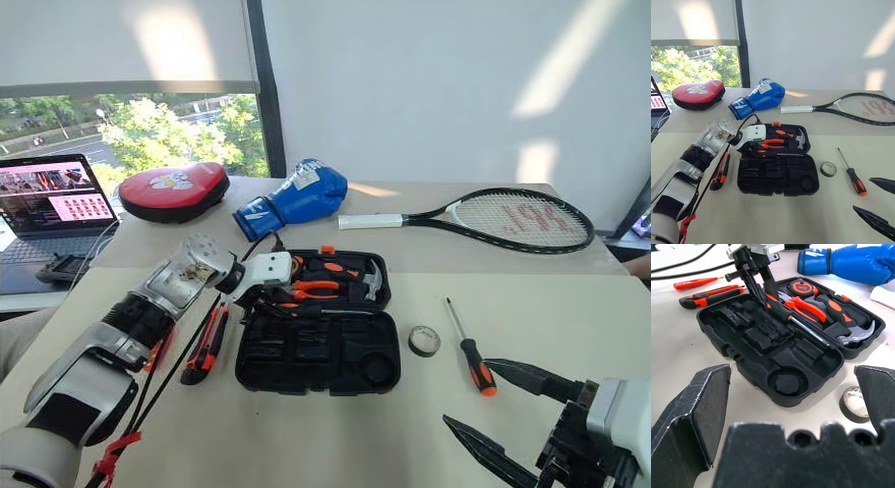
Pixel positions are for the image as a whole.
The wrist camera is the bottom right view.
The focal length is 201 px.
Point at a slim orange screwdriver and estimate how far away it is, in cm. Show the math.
Pixel: (697, 282)
Opposite edges: (673, 287), (717, 279)
Apparent span = √((717 − 673)² + (287 − 279)²) = 45 px
Actual span ≈ 10.1 cm
Depth = focal length × actual span / apparent span = 201 × 10.1 / 45 = 45.1 cm
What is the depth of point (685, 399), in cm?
6.2
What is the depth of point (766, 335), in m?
0.34
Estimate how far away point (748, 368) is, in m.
0.28
